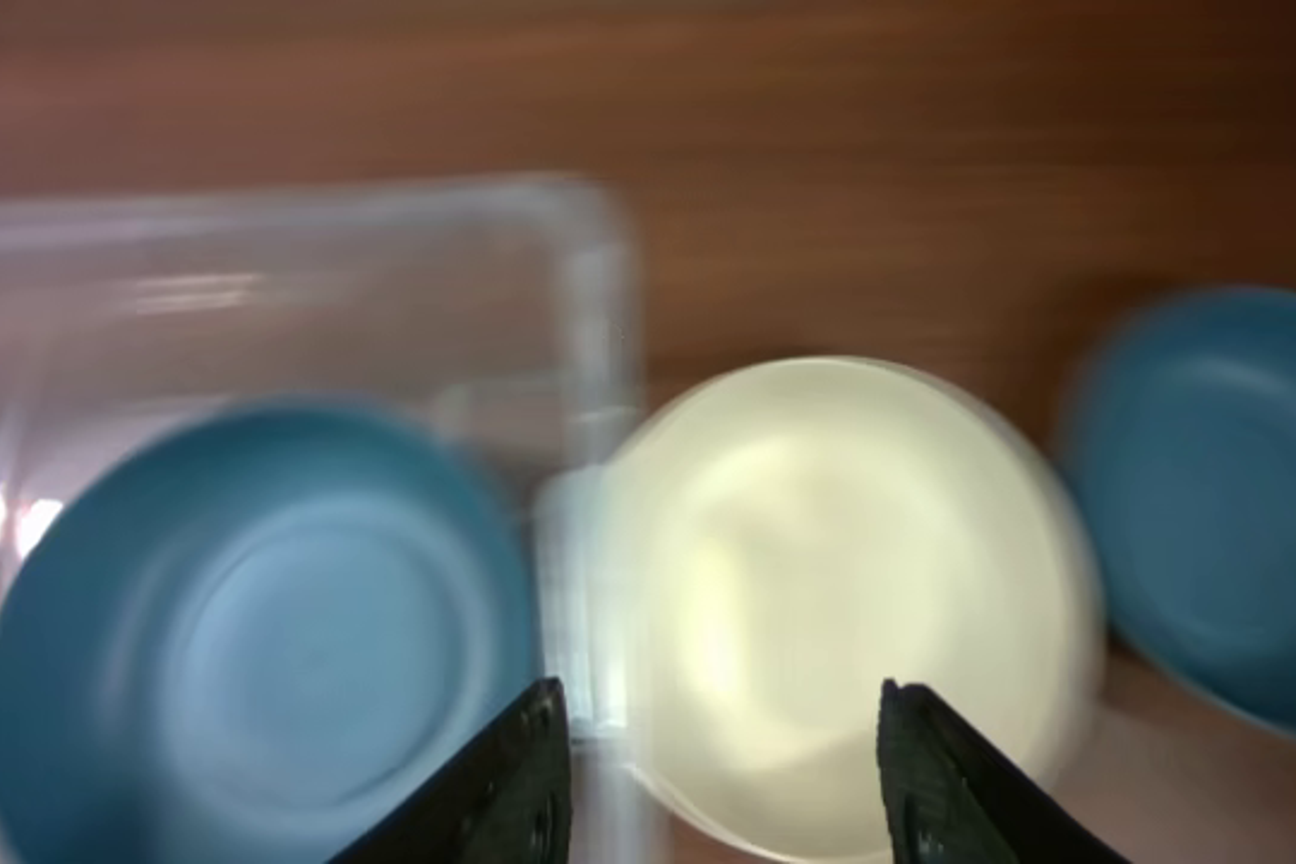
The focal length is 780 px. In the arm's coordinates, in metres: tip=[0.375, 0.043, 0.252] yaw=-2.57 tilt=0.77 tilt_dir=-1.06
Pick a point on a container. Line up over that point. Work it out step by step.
Container: pixel (423, 296)
Spot straight below the gripper: (708, 706)
Gap right in the image ~ -0.150 m
Gap up in the image ~ 0.196 m
Image right, in the arm's axes = (cos(yaw), sin(yaw)) = (cos(-2.57), sin(-2.57)) = (-0.841, -0.541)
Image up, in the arm's axes = (-sin(yaw), cos(yaw)) = (0.541, -0.841)
Move = gap right * image right + gap up * image up = -0.150 * (-0.841, -0.541) + 0.196 * (0.541, -0.841) = (0.232, -0.084) m
Goal = tip + move = (0.375, 0.043) + (0.232, -0.084) = (0.607, -0.041) m
Distance to move = sqrt(0.232**2 + (-0.084)**2) = 0.247 m
Already lined up (within 0.02 m)? 0.247 >= 0.02, so no
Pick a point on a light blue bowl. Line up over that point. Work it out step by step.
Light blue bowl: pixel (1287, 466)
Spot straight below the gripper: (708, 706)
Gap right in the image ~ 0.290 m
Gap up in the image ~ 0.115 m
Image right, in the arm's axes = (cos(yaw), sin(yaw)) = (cos(-2.57), sin(-2.57)) = (-0.841, -0.541)
Image up, in the arm's axes = (-sin(yaw), cos(yaw)) = (0.541, -0.841)
Move = gap right * image right + gap up * image up = 0.290 * (-0.841, -0.541) + 0.115 * (0.541, -0.841) = (-0.182, -0.254) m
Goal = tip + move = (0.375, 0.043) + (-0.182, -0.254) = (0.193, -0.211) m
Distance to move = sqrt((-0.182)**2 + (-0.254)**2) = 0.312 m
Already lined up (within 0.02 m)? 0.312 >= 0.02, so no
